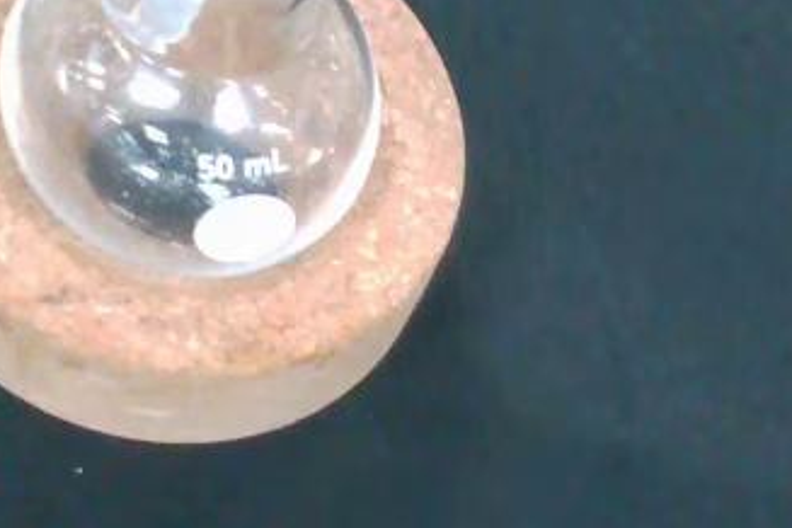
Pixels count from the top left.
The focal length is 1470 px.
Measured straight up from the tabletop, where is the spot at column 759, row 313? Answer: 0.0 in
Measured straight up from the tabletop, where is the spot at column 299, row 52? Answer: 2.1 in
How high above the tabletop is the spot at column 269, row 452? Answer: 0.0 in
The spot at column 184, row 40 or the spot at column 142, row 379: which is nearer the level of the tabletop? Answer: the spot at column 142, row 379
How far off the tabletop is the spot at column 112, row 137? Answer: 1.6 in
